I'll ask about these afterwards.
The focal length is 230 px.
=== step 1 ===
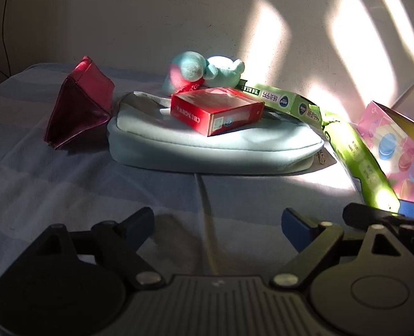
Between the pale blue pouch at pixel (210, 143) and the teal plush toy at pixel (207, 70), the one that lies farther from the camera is the teal plush toy.
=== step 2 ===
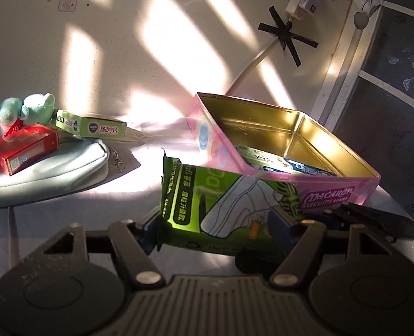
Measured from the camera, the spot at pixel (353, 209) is 0.185 m away.
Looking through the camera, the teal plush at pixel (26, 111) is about 0.258 m away.
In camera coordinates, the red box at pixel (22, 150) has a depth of 0.206 m.
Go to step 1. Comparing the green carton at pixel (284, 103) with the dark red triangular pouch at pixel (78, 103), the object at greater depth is the green carton.
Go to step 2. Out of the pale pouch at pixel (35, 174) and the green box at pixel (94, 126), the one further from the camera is the green box.
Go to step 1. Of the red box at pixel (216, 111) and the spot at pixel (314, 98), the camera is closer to the red box at pixel (216, 111).
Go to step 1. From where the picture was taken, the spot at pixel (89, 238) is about 0.088 m away.
